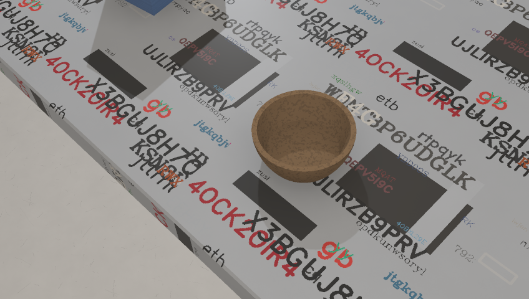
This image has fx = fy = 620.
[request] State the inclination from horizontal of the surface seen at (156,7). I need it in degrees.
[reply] 90°
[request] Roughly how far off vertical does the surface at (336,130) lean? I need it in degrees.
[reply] 24°
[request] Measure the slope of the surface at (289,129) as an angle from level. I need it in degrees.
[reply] 0°
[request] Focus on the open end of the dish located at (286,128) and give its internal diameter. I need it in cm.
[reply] 7.1 centimeters
